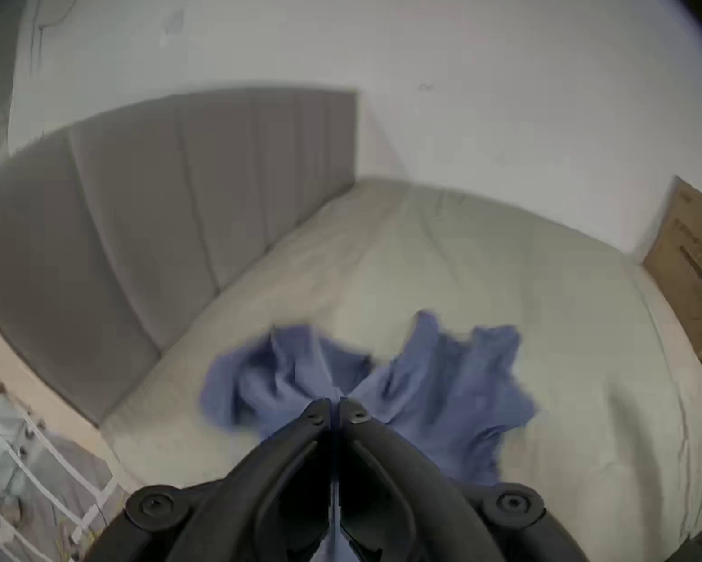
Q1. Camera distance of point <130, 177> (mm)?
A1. 213mm.

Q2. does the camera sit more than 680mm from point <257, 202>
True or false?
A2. False.

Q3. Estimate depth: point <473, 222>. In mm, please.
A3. 743mm.

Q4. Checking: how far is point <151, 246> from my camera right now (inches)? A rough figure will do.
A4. 10in.

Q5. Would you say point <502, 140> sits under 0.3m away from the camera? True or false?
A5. False.

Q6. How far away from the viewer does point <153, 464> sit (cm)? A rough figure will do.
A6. 19cm.

